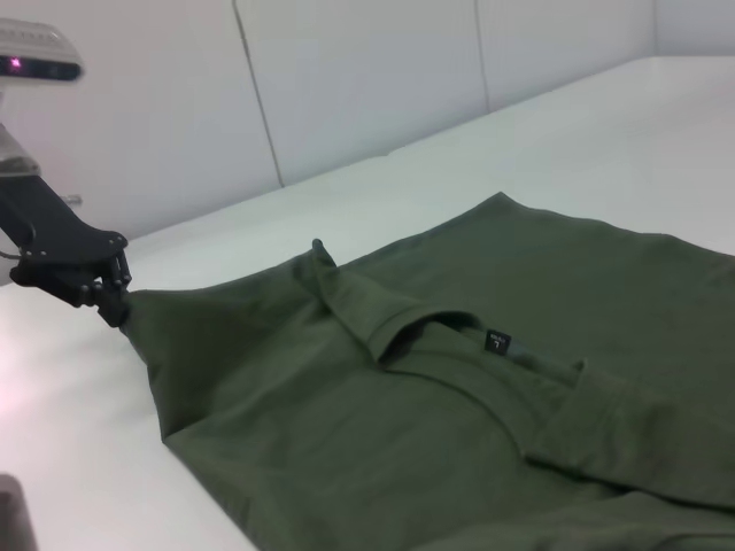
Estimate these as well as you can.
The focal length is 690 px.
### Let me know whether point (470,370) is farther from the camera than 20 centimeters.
yes

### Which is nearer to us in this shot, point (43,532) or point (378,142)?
point (43,532)

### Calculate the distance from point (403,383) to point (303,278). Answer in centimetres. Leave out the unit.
20.1

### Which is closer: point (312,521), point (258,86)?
point (312,521)

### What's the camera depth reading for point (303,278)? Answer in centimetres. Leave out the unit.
63.7

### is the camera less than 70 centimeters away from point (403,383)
yes

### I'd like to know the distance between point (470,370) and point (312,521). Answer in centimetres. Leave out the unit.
15.2

